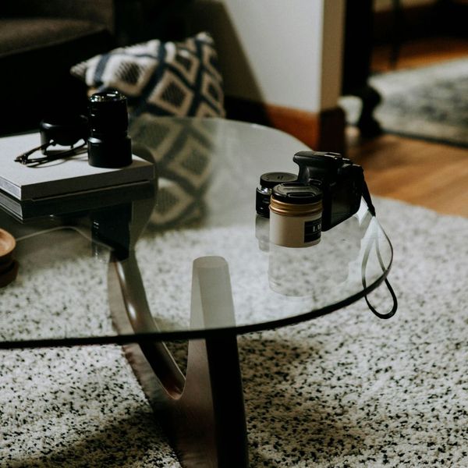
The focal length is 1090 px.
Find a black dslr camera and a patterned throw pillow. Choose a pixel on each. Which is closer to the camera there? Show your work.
Black dslr camera: pixel (315, 177), depth ≈ 170.0 cm
Patterned throw pillow: pixel (161, 76), depth ≈ 291.9 cm
Compare the depths: 170.0 < 291.9
Answer: black dslr camera
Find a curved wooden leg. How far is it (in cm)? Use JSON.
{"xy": [207, 372], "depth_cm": 161.2}
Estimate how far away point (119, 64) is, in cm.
287.6
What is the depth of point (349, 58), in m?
3.490
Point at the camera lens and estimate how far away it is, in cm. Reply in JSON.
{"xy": [108, 130], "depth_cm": 180.8}
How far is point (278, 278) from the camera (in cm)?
165.1
